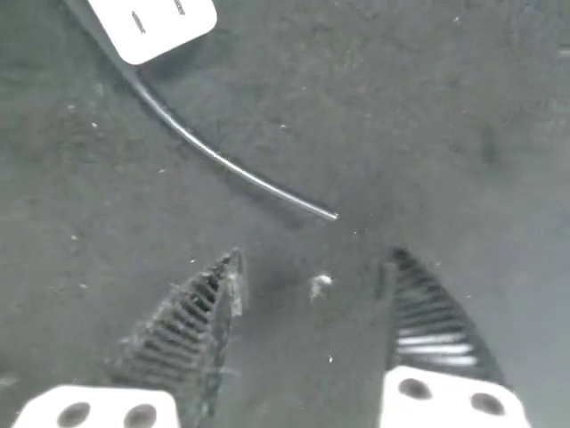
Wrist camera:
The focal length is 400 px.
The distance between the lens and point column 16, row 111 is 12.6cm.
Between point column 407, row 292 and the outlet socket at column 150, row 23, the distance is 10.0cm.
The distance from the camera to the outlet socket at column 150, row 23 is 11.2cm.
